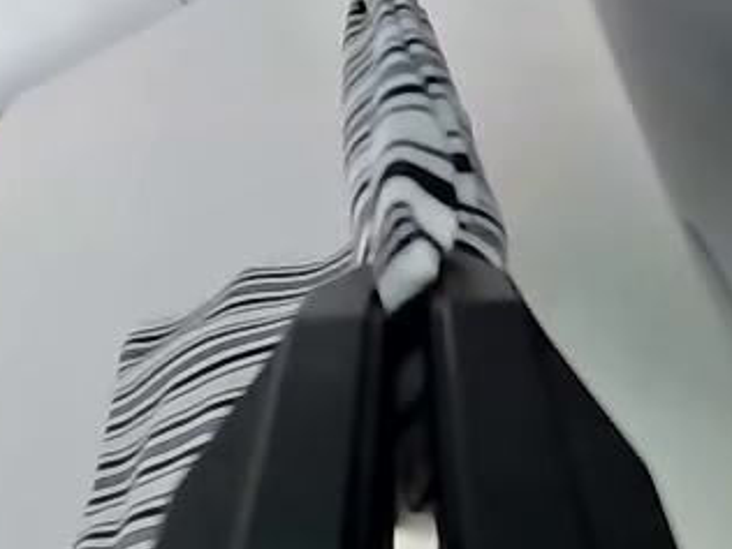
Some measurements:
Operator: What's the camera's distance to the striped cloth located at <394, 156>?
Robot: 9.3 centimeters.
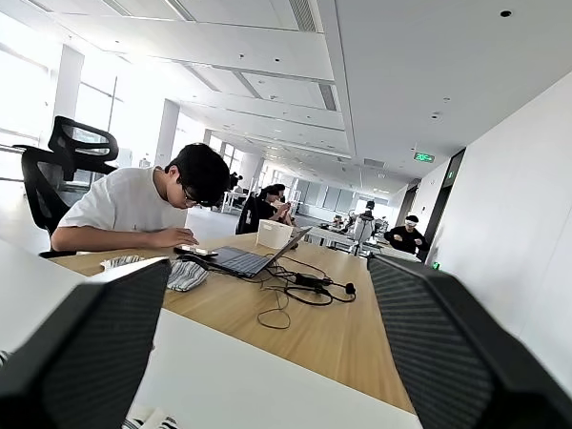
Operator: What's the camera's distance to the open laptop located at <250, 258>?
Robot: 95.7 centimeters.
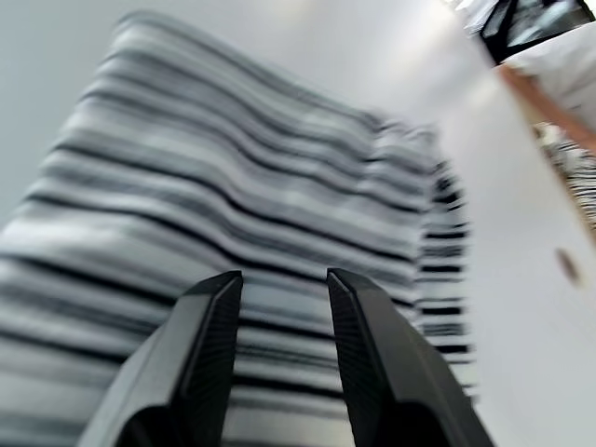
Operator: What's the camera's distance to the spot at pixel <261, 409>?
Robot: 9.4 centimeters.
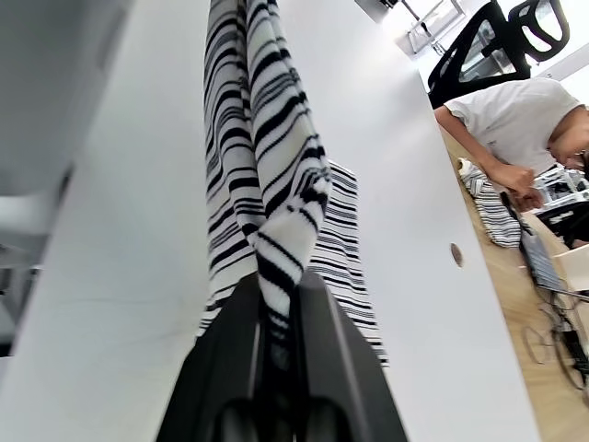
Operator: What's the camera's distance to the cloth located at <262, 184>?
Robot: 9.0 centimeters.
